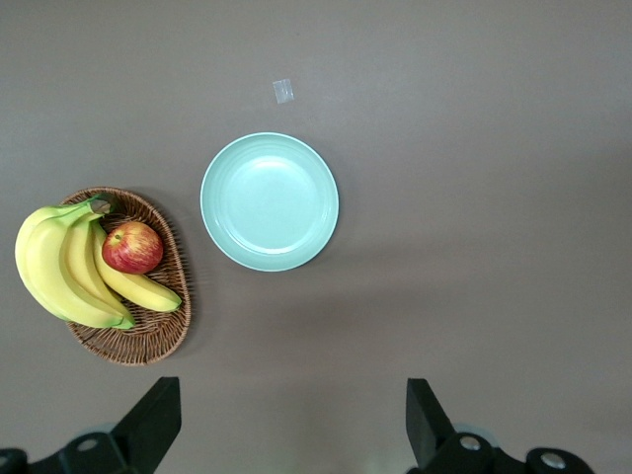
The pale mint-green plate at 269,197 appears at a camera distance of 56.0 cm.
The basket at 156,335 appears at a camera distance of 60.8 cm.
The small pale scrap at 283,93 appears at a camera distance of 53.5 cm.
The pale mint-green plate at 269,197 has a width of 19.7 cm.
